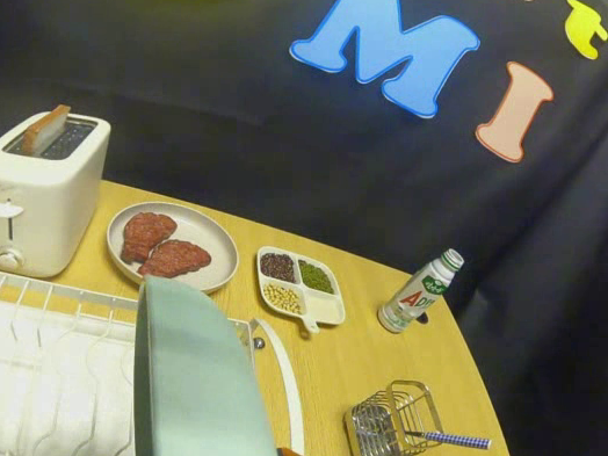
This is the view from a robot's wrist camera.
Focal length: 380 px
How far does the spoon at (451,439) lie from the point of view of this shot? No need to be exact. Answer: That's 0.34 meters.
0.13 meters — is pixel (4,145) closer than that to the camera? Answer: no
